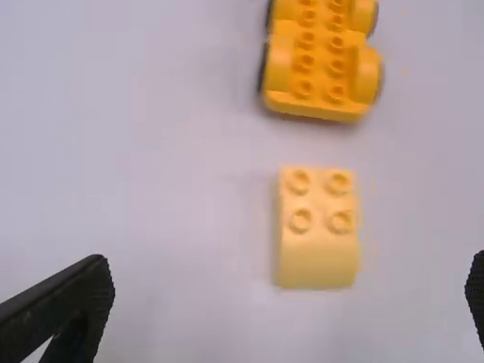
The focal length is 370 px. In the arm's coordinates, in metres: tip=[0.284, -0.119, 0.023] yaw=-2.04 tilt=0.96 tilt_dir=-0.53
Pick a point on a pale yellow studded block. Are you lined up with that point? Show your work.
Pale yellow studded block: pixel (317, 229)
Spot straight below the gripper: (277, 299)
Offset right in the picture ~ 0.014 m
Offset up in the picture ~ 0.023 m
Picture right, in the arm's axes = (cos(yaw), sin(yaw)) = (cos(-2.04), sin(-2.04)) = (-0.452, -0.892)
Picture up, in the arm's axes = (-sin(yaw), cos(yaw)) = (0.892, -0.452)
Move = offset right * picture right + offset up * picture up = 0.014 * (-0.452, -0.892) + 0.023 * (0.892, -0.452) = (0.014, -0.023) m
Goal = tip + move = (0.284, -0.119) + (0.014, -0.023) = (0.298, -0.142) m
Length of the move = sqrt(0.014**2 + (-0.023)**2) = 0.027 m
Lined up (within 0.02 m)? 0.027 >= 0.02, so no
